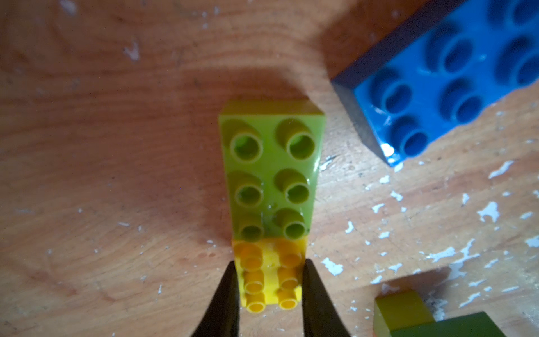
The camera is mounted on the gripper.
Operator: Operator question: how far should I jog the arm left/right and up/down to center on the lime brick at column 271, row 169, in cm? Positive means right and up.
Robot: [0.0, 5.8]
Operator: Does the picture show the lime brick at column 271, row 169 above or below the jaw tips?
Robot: above
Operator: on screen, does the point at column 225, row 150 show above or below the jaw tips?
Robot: above
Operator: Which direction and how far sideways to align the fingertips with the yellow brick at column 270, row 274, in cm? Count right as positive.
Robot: -0.1
